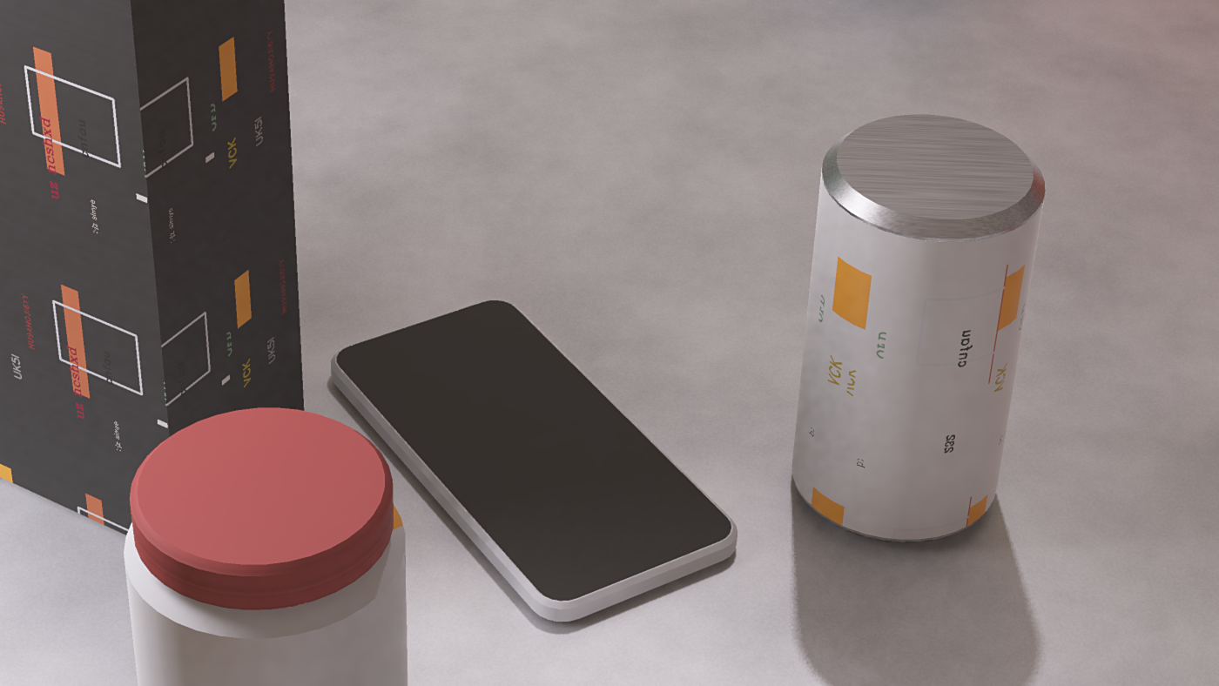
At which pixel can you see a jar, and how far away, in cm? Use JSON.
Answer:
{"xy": [266, 556], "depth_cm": 60.9}

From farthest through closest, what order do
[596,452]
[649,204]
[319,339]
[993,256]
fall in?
[649,204], [319,339], [596,452], [993,256]

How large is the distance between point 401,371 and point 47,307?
13.9 cm

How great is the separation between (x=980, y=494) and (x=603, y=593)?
12.5 cm

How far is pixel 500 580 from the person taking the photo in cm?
76.2

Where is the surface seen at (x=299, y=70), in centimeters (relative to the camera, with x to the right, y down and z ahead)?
(-12.5, -11.0, 100.5)

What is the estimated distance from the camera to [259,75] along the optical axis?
2.336ft

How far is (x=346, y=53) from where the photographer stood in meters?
1.017

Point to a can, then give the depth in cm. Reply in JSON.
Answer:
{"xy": [914, 325], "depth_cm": 72.8}

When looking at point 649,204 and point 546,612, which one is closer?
point 546,612

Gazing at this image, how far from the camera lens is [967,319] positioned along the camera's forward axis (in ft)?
2.389

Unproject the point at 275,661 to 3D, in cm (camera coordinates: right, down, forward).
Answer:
(-8.3, 7.9, 62.0)

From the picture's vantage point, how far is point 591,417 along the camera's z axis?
2.675 feet

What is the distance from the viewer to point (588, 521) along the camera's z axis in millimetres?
773

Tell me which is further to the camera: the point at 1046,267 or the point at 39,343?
the point at 1046,267

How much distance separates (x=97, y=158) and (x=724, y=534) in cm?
22.5

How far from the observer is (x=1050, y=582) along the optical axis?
77.0 cm

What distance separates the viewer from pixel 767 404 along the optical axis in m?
0.838

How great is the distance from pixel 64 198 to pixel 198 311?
0.168ft
